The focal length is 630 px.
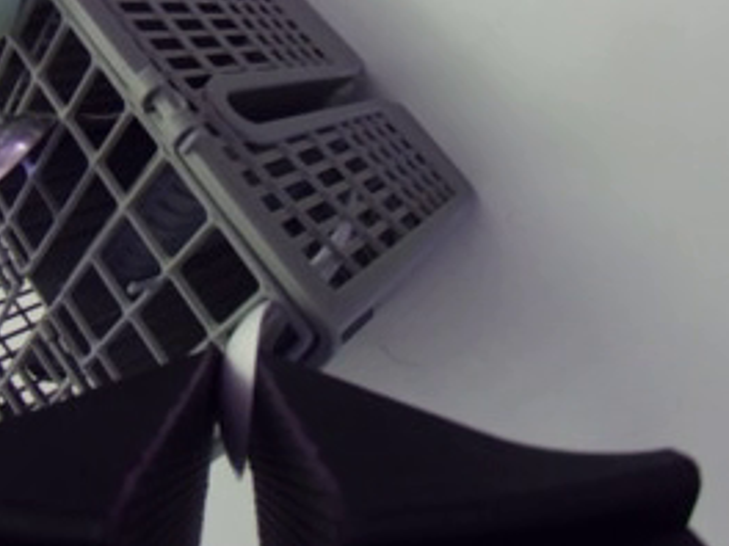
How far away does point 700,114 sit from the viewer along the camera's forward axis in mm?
178

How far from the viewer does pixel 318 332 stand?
11.8cm

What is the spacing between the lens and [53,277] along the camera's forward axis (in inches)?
6.02

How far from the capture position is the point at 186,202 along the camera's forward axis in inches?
4.98

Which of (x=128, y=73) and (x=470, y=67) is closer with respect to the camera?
(x=128, y=73)

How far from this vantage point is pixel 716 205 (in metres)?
0.185

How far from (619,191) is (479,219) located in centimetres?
5.2

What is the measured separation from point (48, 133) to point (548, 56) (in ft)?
0.508

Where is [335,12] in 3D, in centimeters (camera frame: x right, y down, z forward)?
(-0.8, -9.6, 21.8)

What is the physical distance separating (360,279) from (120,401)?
0.070 meters

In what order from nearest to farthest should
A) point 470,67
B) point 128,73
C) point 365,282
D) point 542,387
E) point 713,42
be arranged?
point 128,73 → point 365,282 → point 713,42 → point 470,67 → point 542,387

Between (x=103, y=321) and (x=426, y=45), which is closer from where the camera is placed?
(x=103, y=321)

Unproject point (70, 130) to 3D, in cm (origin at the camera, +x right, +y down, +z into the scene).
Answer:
(-6.7, -3.2, 12.9)

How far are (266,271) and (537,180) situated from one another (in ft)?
0.407

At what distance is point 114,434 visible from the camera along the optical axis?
62 millimetres

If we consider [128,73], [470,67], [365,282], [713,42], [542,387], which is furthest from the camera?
[542,387]

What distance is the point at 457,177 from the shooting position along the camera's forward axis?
0.699ft

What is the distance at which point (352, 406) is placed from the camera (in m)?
0.077

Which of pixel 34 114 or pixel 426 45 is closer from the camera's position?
pixel 34 114

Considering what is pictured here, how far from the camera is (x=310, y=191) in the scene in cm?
14.6

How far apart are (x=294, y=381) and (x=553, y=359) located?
16.1 centimetres

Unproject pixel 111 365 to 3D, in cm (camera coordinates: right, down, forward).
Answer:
(-6.2, 2.4, 14.6)

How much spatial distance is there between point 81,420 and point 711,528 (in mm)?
251
